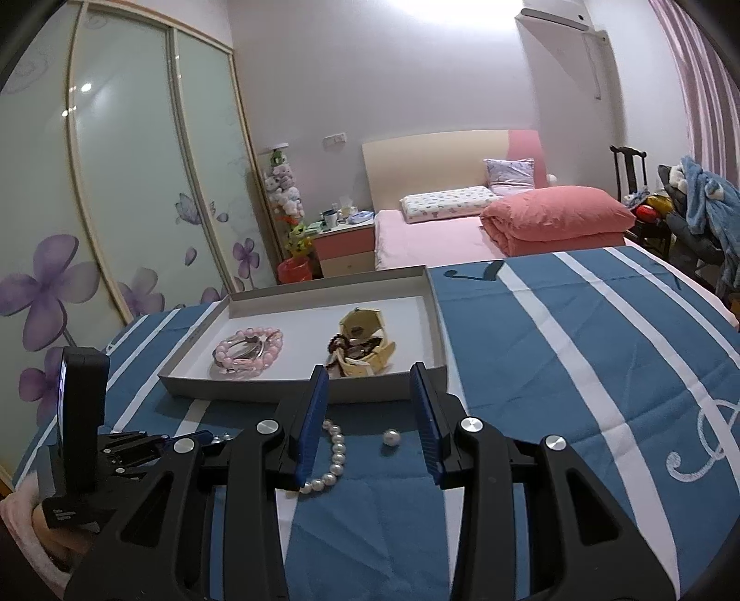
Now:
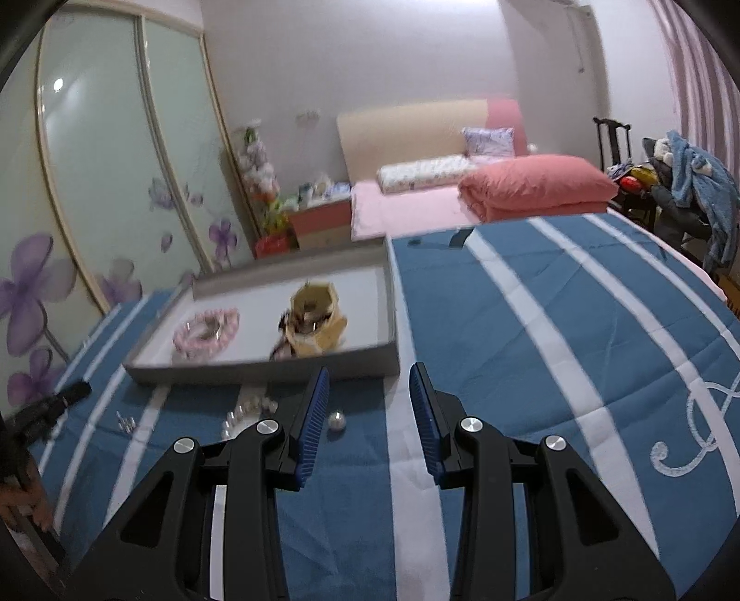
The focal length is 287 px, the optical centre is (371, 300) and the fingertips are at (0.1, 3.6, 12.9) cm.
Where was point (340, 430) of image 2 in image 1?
[394, 446]
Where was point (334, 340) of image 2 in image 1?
[384, 363]
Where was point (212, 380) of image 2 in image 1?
[256, 396]
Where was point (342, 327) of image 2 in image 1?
[391, 351]
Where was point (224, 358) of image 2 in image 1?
[268, 376]
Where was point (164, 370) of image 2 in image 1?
[203, 384]
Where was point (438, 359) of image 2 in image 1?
[479, 383]
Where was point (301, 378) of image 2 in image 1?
[354, 398]
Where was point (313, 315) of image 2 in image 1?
[360, 338]
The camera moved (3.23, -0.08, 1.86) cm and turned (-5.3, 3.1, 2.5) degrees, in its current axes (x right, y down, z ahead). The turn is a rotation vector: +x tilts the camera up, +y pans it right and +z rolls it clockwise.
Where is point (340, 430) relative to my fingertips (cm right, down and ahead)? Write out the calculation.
In image 1: (394, 446)
Lens distortion: too large to triangulate
Depth ≈ 18.5 cm
Right of the camera ≈ -2.1 cm
Down from the camera ≈ 9.1 cm
From the fingertips = (right, down, depth) - fingertips = (-2.1, 9.1, 18.5) - (0.1, 3.6, 12.9) = (-2.2, 5.5, 5.6) cm
Would closing now pinch that exact spot? no
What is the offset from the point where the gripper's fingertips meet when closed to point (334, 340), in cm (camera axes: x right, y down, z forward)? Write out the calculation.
In image 1: (384, 363)
Lens distortion: small
Corrected for the turn = (384, 363) rotated by (5.3, -3.1, -2.5) degrees = (370, 335)
Shift in x = 370 - 334 = 36 px
Pixels from centre = 370 - 371 = -1 px
Depth = (focal length × move right - pixels from centre × move ahead) / shift = (287 × 3.23 - (-1) × 1.86) / 36 = (927.01 - (-1.86)) / 36 = 928.87 / 36 = 25.8 cm
Right of the camera = (x - centre x) × depth / focal length = (334 - 371) × 25.8 / 287 = -3.3 cm
Down from the camera = (y - centre y) × depth / focal length = (340 - 300) × 25.8 / 287 = 3.6 cm
From the fingertips = (right, down, depth) - fingertips = (-3.3, 3.6, 25.8) - (0.1, 3.6, 12.9) = (-3.4, 0.0, 12.9) cm
Would closing now pinch that exact spot? no
